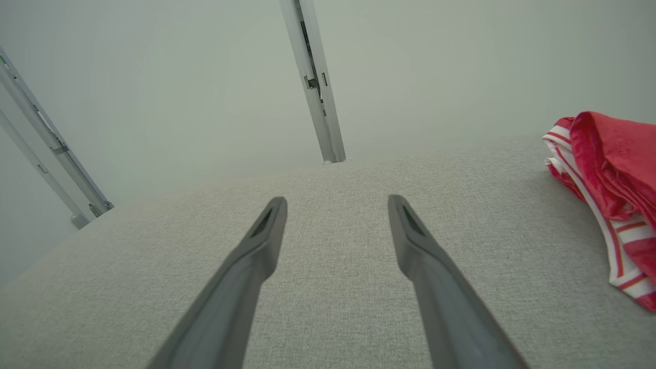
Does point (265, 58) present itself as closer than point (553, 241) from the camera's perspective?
No

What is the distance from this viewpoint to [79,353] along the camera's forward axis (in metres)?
0.240

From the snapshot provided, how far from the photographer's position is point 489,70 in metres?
0.630

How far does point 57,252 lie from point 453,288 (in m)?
0.674

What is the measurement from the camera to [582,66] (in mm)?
595

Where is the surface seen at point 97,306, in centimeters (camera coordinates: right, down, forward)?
(-27.3, 14.6, 28.7)

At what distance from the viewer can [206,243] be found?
338 mm

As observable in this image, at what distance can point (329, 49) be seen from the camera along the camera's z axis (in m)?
0.661

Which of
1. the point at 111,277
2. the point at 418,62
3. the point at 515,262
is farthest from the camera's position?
the point at 418,62

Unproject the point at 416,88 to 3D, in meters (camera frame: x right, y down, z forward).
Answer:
(0.240, -0.255, 0.675)

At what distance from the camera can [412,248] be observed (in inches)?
3.18

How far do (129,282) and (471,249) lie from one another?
0.393 m

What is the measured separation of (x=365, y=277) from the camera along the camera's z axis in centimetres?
23.4

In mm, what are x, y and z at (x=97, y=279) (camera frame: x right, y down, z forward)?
(-313, 130, 332)

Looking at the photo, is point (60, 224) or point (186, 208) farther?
point (60, 224)

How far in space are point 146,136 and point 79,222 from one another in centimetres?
48.2

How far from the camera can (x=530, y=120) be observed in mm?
674

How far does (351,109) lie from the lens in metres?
0.729

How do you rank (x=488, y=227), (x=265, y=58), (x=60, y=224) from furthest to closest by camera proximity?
(x=60, y=224) > (x=265, y=58) > (x=488, y=227)

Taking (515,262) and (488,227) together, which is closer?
(515,262)

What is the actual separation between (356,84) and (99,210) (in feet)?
3.878

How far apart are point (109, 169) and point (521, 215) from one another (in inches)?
50.82

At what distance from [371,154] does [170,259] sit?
60.5 centimetres
